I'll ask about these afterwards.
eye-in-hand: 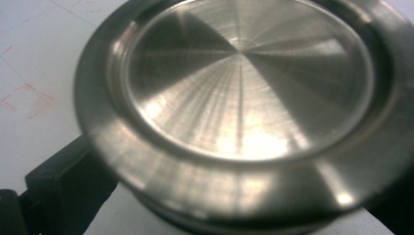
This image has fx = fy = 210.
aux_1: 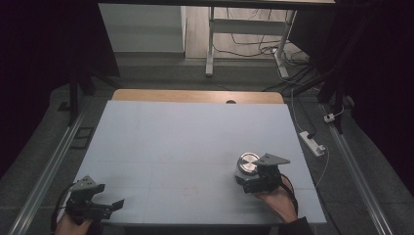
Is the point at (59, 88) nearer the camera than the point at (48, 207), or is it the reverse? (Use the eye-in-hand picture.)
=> The point at (48, 207)
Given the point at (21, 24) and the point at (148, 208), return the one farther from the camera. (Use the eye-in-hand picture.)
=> The point at (21, 24)
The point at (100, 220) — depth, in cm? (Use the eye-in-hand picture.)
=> 12.7 cm
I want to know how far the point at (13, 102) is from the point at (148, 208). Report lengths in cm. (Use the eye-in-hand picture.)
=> 16.5 cm
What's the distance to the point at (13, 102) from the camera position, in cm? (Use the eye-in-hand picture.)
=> 18.7 cm
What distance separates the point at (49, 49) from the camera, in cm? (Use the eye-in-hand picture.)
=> 22.6 cm
